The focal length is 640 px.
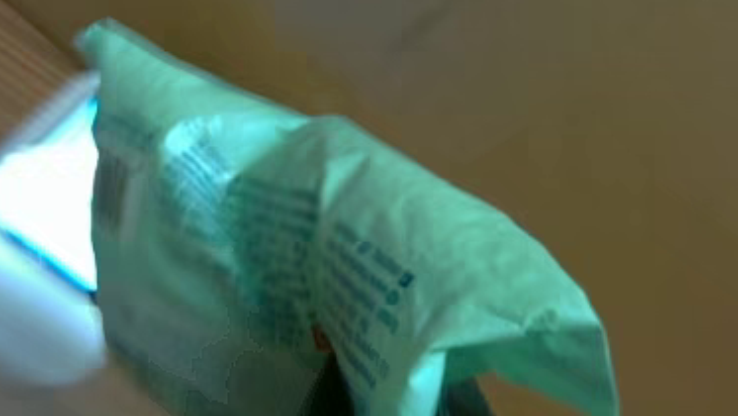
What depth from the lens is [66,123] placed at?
0.950 ft

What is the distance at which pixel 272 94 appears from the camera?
14.60 inches

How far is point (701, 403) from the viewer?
1.433ft

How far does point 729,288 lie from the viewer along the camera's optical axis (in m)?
0.363

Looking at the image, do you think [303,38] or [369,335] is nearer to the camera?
[369,335]

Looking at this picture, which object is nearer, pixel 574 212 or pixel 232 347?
pixel 232 347

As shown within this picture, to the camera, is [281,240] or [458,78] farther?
[458,78]

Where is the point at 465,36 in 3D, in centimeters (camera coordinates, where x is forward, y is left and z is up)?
(31.0, -4.8, 8.5)

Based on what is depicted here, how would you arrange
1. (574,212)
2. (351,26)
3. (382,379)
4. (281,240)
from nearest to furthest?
(382,379), (281,240), (351,26), (574,212)

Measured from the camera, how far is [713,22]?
10.61 inches

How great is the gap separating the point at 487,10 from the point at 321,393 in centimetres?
25.5

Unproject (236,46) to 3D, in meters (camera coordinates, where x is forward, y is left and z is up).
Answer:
(0.358, 0.074, 0.091)

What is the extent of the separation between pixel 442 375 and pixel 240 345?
4.3cm

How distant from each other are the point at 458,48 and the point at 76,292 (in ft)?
0.683

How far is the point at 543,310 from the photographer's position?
0.265 feet

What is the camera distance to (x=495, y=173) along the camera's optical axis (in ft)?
1.178

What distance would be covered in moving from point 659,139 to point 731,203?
0.054 metres

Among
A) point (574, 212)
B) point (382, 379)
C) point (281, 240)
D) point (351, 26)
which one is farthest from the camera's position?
point (574, 212)

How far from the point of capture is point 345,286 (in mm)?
88

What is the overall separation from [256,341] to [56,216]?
21.0 cm

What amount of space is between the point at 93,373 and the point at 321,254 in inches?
11.40

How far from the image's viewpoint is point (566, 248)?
0.379 metres

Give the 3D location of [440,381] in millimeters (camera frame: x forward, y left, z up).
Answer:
(77, -9, -20)
